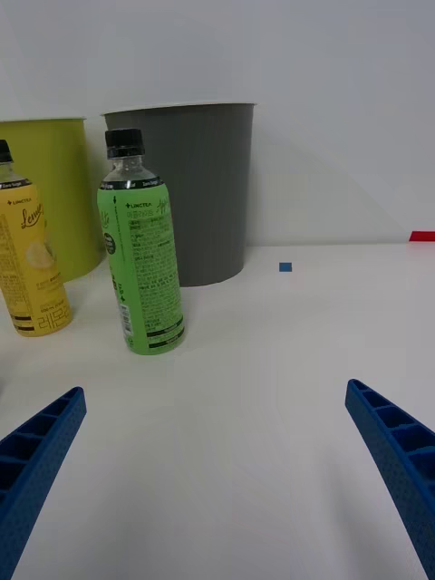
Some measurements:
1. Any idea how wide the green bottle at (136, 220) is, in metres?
0.060m
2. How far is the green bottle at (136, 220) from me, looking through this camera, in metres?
0.298m
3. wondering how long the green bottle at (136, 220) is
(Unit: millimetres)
206mm
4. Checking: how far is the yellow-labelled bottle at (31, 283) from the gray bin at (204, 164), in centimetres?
23.8cm
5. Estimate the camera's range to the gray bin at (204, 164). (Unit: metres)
0.427m
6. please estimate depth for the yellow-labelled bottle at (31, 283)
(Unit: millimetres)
376mm
